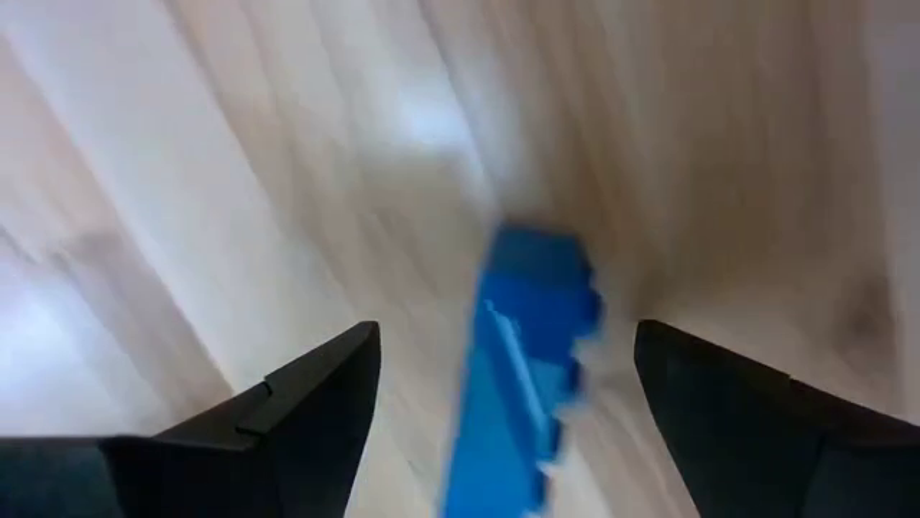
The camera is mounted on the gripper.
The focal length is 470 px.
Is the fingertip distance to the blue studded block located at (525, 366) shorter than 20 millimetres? Yes
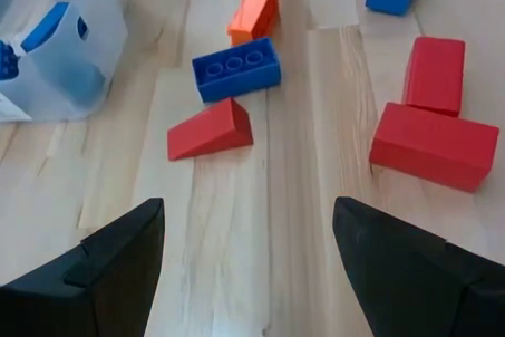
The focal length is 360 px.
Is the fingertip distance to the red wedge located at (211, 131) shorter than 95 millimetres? No
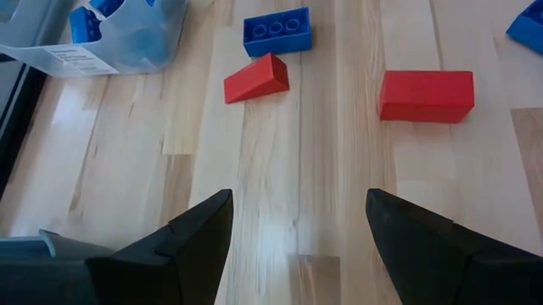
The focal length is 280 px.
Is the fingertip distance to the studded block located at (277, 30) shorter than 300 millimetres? Yes
